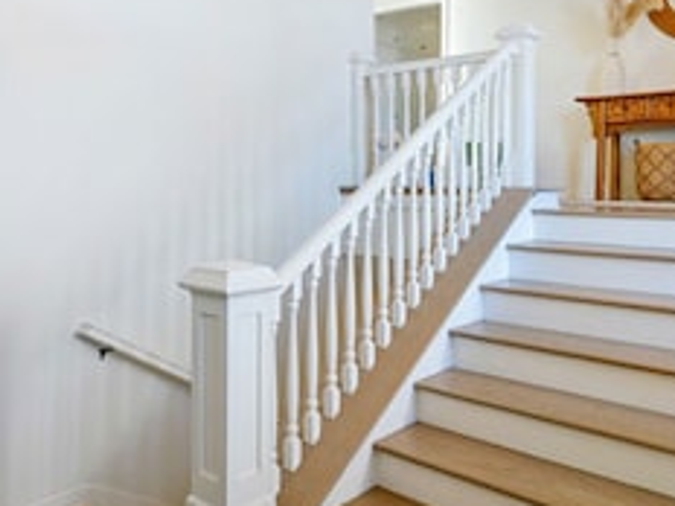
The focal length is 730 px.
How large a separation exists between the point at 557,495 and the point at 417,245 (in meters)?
1.05

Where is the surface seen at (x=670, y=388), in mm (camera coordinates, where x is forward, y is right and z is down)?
(2259, 981, 379)

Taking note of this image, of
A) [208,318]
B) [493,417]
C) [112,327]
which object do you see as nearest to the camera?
[208,318]

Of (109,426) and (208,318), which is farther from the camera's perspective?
(109,426)

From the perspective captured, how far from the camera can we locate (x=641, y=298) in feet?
8.67

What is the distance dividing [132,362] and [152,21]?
145cm

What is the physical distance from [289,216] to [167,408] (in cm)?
109

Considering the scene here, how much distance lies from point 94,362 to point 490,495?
1.69 metres

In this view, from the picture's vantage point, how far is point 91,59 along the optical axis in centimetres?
290

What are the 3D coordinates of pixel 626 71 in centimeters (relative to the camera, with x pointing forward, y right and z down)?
(530, 213, -137)

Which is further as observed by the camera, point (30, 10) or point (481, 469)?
point (30, 10)

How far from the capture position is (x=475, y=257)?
2.94 m

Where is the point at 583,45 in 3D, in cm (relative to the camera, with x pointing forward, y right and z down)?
(555, 190, -164)

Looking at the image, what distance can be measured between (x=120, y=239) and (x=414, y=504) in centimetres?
158

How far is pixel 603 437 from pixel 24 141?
7.35ft

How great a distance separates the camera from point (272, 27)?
3.56 meters

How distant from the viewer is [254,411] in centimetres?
209

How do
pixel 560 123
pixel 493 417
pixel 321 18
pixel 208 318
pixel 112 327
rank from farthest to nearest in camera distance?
pixel 560 123
pixel 321 18
pixel 112 327
pixel 493 417
pixel 208 318

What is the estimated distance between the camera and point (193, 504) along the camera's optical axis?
215 cm

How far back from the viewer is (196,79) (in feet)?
10.7

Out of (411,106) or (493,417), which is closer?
(493,417)

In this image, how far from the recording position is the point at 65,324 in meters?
2.94

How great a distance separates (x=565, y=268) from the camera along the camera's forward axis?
116 inches
